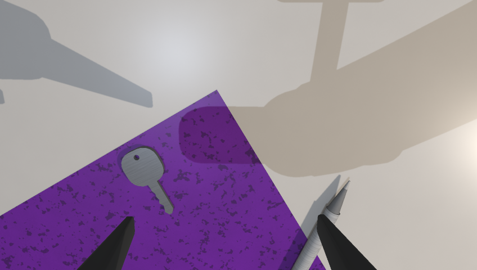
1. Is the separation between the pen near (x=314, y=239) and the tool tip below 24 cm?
yes
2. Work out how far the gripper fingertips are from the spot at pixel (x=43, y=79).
16.3 cm
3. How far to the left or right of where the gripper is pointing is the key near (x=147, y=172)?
left 5.6 cm
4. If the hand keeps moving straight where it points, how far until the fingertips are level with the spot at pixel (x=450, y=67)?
8.8 cm
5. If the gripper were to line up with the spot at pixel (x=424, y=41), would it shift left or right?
right
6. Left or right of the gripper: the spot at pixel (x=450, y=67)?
right
